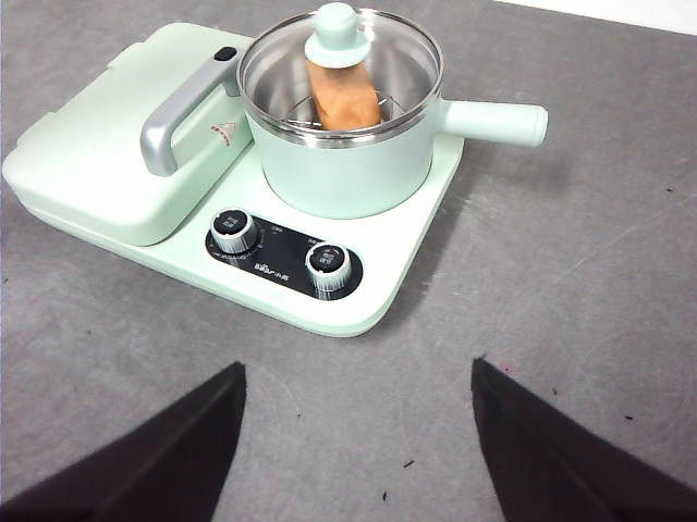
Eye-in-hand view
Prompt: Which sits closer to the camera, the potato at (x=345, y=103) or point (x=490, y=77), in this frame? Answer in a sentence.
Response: Of the potato at (x=345, y=103) and point (x=490, y=77), the one in front from the camera's view is the potato at (x=345, y=103).

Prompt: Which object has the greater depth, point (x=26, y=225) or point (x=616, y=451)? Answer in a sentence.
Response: Of point (x=26, y=225) and point (x=616, y=451), the one with the larger depth is point (x=26, y=225).

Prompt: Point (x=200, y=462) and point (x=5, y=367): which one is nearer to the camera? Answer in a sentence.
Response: Of point (x=200, y=462) and point (x=5, y=367), the one in front from the camera's view is point (x=200, y=462).

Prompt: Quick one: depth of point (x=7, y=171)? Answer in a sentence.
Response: Point (x=7, y=171) sits 41.1 cm from the camera.

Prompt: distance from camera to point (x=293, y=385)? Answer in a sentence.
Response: Point (x=293, y=385) has a depth from the camera of 38.5 cm.

